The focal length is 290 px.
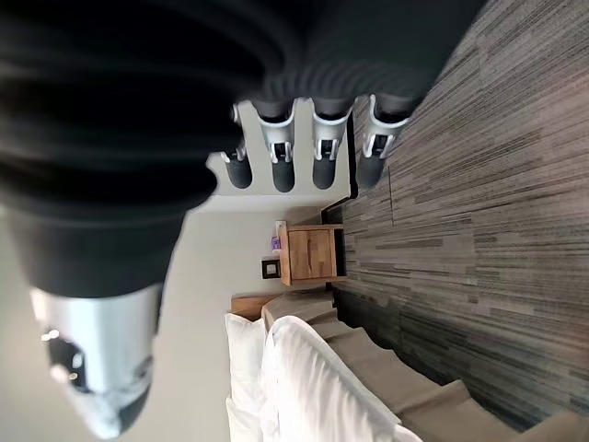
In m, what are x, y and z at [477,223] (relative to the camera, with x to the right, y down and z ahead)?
(0.615, -0.038, 0.910)

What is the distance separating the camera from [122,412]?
14.8cm

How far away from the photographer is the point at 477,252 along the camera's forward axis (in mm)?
914

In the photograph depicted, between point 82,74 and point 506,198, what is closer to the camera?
point 82,74

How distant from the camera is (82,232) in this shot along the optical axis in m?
0.07

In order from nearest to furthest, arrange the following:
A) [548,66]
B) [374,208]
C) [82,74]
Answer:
1. [82,74]
2. [548,66]
3. [374,208]

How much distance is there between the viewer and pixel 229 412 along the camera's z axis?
179.2 centimetres

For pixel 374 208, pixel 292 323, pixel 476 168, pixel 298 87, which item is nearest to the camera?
pixel 298 87

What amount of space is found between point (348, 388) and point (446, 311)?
564mm

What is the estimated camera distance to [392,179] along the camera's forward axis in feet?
4.44

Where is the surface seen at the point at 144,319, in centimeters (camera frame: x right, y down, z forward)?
(-4.5, 2.8, 9.7)

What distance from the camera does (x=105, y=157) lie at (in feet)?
0.21

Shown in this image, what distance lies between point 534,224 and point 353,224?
3.407 feet

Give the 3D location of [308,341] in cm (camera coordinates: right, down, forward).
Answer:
(10.1, 37.5, 103.0)

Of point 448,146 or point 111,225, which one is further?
point 448,146

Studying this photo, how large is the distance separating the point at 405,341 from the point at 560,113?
97.9cm

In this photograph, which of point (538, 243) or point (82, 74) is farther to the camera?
point (538, 243)

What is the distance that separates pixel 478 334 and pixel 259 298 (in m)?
1.39

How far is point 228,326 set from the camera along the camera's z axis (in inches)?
78.67

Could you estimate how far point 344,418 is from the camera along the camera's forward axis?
60.1 cm

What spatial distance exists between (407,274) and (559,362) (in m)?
0.61

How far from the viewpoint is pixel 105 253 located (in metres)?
0.08
